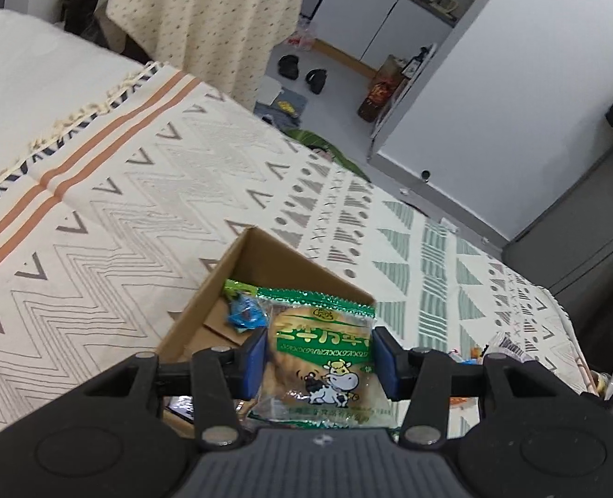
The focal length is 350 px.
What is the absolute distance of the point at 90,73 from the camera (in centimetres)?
52.0

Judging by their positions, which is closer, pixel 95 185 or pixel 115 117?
pixel 95 185

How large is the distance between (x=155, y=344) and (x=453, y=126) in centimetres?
147.8

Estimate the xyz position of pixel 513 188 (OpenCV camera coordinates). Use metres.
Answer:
(1.020, -0.303, 1.476)

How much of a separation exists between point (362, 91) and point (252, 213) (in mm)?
1979

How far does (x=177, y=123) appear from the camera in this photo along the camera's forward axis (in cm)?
54.2

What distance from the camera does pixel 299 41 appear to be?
211.8cm

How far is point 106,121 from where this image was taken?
47.3 cm

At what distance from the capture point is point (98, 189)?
0.400 metres

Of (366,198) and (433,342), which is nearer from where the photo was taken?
(433,342)

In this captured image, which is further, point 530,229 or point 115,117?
point 530,229

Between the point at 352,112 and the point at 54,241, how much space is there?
5.943 feet

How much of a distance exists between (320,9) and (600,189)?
219.3 centimetres

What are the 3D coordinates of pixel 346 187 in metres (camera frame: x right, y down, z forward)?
(0.071, -0.111, 0.620)

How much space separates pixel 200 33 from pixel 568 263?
1598mm

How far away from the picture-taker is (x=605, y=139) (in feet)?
3.635

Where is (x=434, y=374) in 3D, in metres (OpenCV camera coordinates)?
(0.034, 0.034, 0.084)

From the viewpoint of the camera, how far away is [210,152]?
53.7 centimetres

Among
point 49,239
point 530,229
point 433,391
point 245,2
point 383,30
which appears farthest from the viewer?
point 383,30

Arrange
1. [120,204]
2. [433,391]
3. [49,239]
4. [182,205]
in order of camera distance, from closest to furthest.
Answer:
[433,391] → [49,239] → [120,204] → [182,205]

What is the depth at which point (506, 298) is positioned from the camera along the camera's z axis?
628 mm

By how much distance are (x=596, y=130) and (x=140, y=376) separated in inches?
71.13

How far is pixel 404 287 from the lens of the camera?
528 mm
